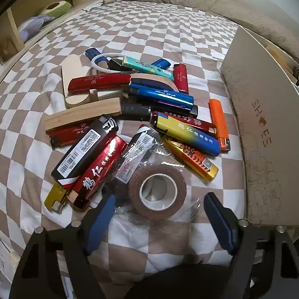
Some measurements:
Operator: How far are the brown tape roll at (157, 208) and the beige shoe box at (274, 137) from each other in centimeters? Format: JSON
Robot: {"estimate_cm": 13.8}
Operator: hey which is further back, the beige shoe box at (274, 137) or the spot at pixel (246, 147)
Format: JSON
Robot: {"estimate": "spot at pixel (246, 147)"}
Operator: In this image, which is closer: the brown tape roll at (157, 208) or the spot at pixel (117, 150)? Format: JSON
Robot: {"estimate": "brown tape roll at (157, 208)"}
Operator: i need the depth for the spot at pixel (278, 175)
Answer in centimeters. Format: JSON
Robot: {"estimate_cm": 9.4}
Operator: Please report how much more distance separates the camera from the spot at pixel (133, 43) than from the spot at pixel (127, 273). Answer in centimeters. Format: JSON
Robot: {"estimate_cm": 14.2}
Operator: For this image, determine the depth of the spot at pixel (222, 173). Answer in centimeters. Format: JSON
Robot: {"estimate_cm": 14.6}
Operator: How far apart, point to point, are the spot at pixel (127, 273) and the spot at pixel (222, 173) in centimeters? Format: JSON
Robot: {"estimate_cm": 15.2}
